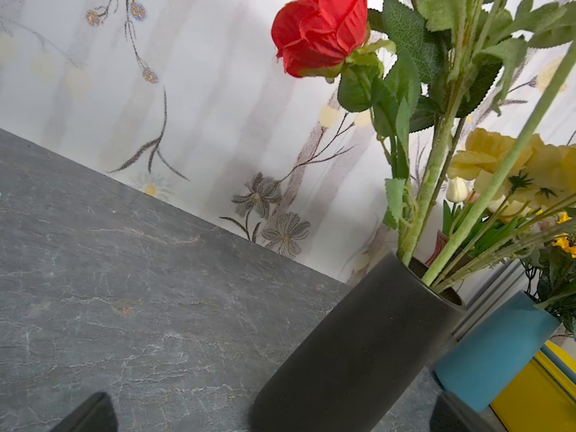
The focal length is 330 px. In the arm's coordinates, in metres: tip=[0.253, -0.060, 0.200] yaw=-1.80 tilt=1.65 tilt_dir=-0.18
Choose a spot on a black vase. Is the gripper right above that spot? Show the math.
Black vase: pixel (350, 369)
Going straight down, the gripper lands: below the image
Gap right in the image ≈ 0.111 m
Gap up in the image ≈ 0.127 m
Image right, in the arm's axes = (cos(yaw), sin(yaw)) = (cos(-1.80), sin(-1.80)) = (-0.227, -0.974)
Image up, in the arm's axes = (-sin(yaw), cos(yaw)) = (0.974, -0.227)
Move = gap right * image right + gap up * image up = 0.111 * (-0.227, -0.974) + 0.127 * (0.974, -0.227) = (0.099, -0.137) m
New position = tip + move = (0.253, -0.060) + (0.099, -0.137) = (0.352, -0.197) m
Length of the move = sqrt(0.099^2 + (-0.137)^2) = 0.169 m
Lined up (within 0.02 m)? 0.169 >= 0.02, so no
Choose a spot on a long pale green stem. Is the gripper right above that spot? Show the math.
Long pale green stem: pixel (520, 145)
Going straight down, the gripper lands: below the image
Gap right in the image ≈ 0.115 m
Gap up in the image ≈ 0.146 m
Image right, in the arm's axes = (cos(yaw), sin(yaw)) = (cos(-1.80), sin(-1.80)) = (-0.227, -0.974)
Image up, in the arm's axes = (-sin(yaw), cos(yaw)) = (0.974, -0.227)
Move = gap right * image right + gap up * image up = 0.115 * (-0.227, -0.974) + 0.146 * (0.974, -0.227) = (0.116, -0.145) m
New position = tip + move = (0.253, -0.060) + (0.116, -0.145) = (0.369, -0.205) m
Length of the move = sqrt(0.116^2 + (-0.145)^2) = 0.186 m
Lined up (within 0.02 m)? 0.186 >= 0.02, so no
